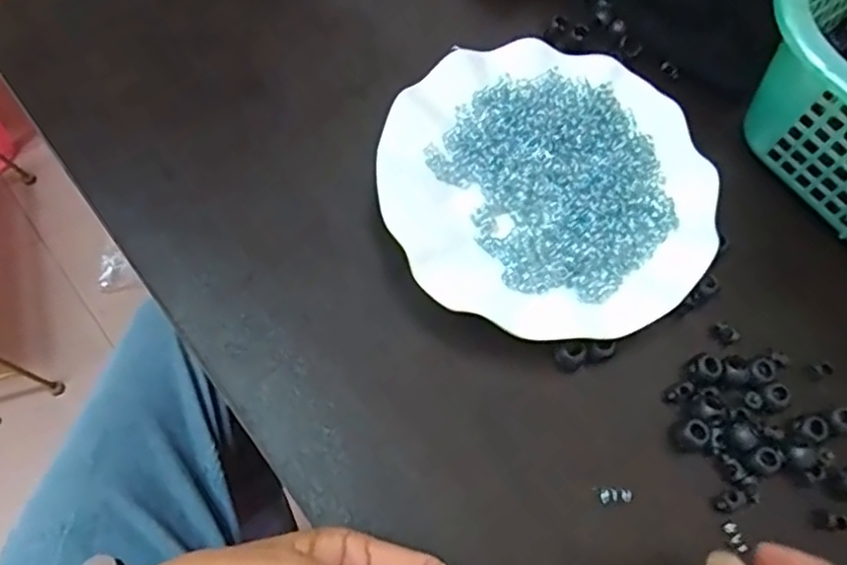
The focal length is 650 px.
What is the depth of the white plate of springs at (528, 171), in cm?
36.1
